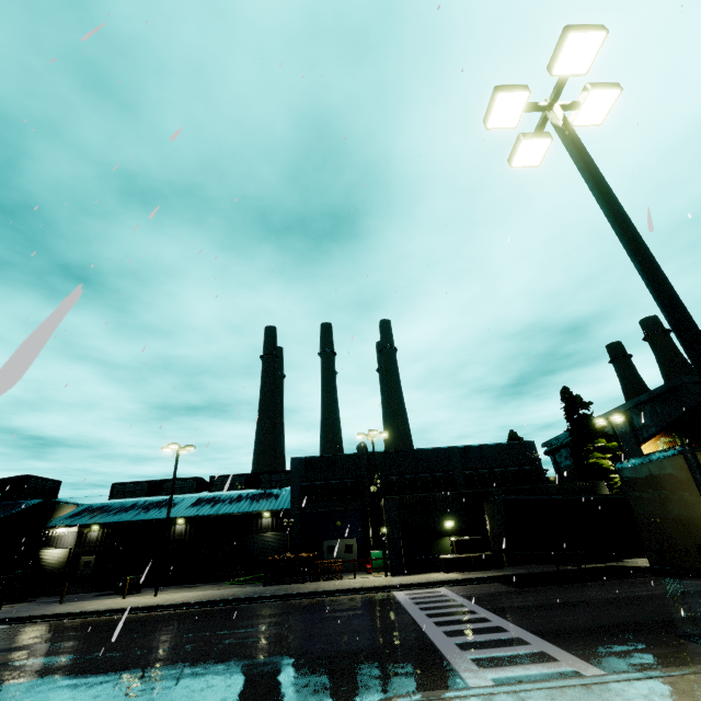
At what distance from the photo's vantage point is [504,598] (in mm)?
15273

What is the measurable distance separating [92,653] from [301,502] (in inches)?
882

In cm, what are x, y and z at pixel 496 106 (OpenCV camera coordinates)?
(283, -471, 678)

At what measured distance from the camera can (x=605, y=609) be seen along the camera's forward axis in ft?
39.8

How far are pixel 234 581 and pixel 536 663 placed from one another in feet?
92.2

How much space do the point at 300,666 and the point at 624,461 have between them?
10789 mm

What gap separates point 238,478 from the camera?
4428 cm

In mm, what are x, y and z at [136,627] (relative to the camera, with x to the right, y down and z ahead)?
(-9455, 12212, 15477)

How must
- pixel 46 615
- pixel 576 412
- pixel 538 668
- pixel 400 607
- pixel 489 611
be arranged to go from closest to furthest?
pixel 538 668 < pixel 489 611 < pixel 400 607 < pixel 46 615 < pixel 576 412

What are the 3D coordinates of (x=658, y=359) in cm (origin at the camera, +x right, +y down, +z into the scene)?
(4341, 131, 4934)

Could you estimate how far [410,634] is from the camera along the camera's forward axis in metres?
11.0

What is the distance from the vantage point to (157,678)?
29.3 ft

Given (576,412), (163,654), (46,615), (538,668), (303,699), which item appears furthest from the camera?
(576,412)

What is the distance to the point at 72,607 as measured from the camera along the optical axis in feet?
69.8

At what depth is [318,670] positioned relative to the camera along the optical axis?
8586 millimetres

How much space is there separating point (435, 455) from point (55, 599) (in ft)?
112

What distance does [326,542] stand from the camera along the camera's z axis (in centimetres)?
3192

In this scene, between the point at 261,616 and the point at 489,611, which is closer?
the point at 489,611

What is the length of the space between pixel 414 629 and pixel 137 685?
314 inches

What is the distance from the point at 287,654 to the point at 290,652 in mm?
203

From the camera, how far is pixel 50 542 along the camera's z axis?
1374 inches

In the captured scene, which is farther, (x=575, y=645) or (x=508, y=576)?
(x=508, y=576)
